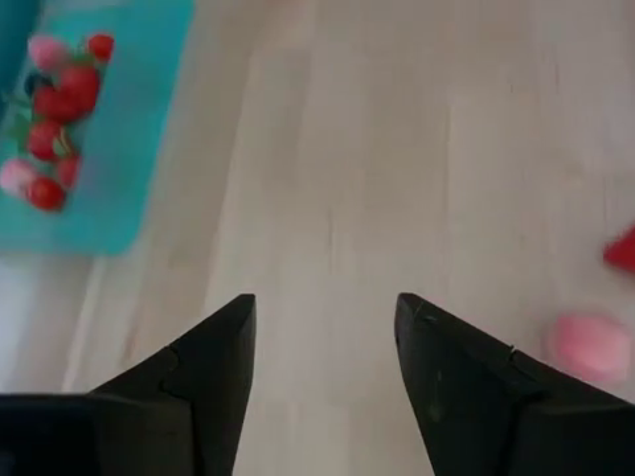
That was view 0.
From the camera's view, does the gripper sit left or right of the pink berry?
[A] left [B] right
A

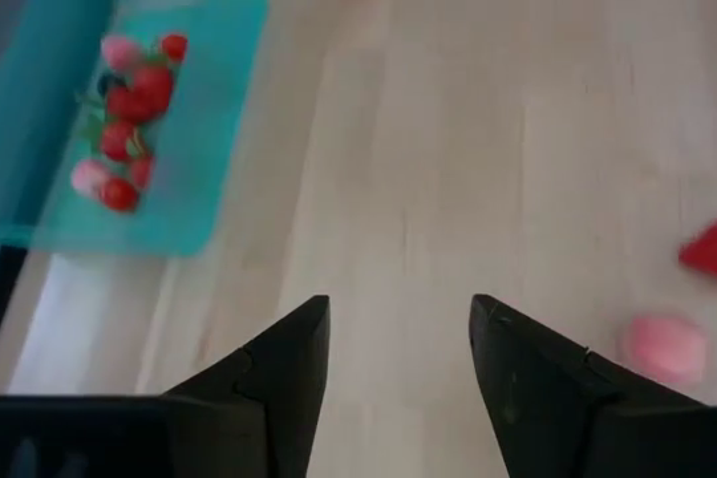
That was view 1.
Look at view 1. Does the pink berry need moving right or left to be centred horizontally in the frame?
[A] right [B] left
B

